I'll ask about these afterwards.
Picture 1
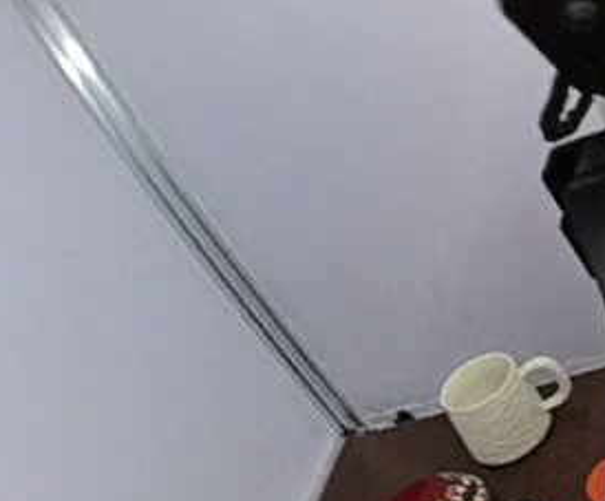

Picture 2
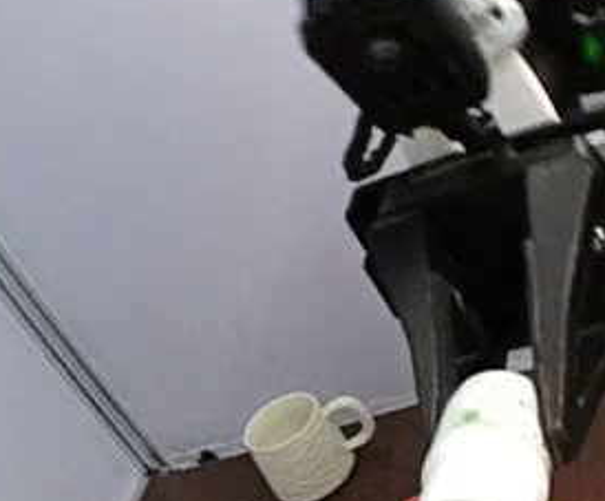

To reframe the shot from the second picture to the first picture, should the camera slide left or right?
left
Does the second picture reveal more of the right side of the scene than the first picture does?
yes
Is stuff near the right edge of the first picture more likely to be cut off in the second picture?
no
